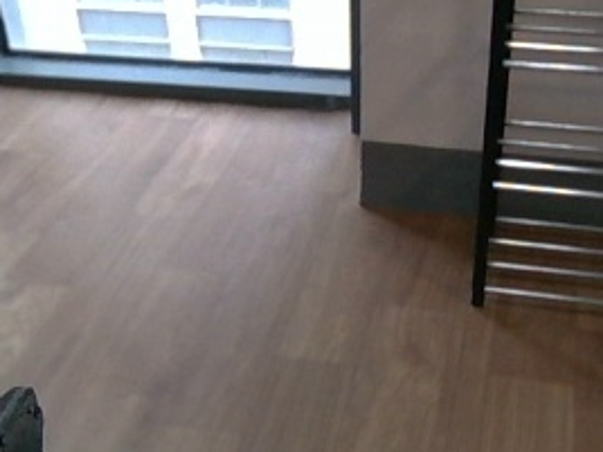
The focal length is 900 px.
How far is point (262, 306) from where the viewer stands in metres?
1.168

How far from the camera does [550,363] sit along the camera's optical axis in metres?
1.054

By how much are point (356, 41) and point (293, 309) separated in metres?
0.429

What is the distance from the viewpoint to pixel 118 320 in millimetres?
1158

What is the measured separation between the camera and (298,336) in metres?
1.116

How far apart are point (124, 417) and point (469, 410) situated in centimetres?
38.4

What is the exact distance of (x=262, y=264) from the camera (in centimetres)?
125.4

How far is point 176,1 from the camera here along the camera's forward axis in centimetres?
191.1

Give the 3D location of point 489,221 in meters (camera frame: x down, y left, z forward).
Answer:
(-0.006, -0.248, 1.171)

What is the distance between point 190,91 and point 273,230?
0.526 meters

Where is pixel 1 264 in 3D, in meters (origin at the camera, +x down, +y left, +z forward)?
(0.054, 0.426, 1.293)

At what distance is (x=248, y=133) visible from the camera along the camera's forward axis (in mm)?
1596

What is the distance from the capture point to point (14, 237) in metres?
1.353

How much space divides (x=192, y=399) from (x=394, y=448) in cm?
24.0

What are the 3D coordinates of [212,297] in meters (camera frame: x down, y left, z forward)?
(0.095, 0.116, 1.191)

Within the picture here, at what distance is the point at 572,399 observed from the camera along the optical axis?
1.002m

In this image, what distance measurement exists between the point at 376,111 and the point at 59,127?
659 millimetres
